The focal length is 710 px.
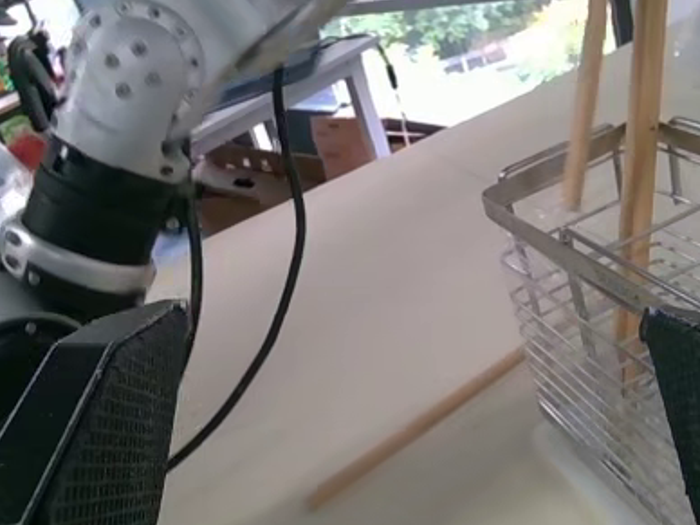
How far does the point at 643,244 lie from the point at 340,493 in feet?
0.62

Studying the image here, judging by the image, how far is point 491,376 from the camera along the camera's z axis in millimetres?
406

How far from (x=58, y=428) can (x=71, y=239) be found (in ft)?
0.77

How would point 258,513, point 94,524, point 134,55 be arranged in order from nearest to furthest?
point 94,524
point 134,55
point 258,513

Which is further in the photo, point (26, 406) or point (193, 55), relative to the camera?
point (193, 55)

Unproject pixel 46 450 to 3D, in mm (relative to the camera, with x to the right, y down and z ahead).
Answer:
(-26, 16, 59)

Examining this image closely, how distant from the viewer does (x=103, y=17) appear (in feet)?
0.86

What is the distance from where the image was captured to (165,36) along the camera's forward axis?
26.4cm

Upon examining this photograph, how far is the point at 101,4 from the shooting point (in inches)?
10.54

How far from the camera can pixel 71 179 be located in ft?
0.90

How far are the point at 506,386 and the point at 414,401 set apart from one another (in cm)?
5.2

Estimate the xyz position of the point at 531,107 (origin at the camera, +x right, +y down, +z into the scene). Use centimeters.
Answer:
(19.1, -16.3, 76.6)

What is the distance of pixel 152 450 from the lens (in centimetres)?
8.2

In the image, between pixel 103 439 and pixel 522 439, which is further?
pixel 522 439

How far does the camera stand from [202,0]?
0.876ft

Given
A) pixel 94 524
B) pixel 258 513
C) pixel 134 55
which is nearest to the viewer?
pixel 94 524

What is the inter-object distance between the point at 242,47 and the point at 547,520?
23.8 cm

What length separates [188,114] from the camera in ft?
0.91

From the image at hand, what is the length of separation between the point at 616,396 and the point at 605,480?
69 millimetres

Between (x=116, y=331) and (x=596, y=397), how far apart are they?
0.25 metres

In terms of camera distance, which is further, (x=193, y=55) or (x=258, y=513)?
(x=258, y=513)

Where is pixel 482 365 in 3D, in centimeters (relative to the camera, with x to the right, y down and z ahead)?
(7.7, 6.0, 41.6)

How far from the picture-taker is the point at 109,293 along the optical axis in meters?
0.29
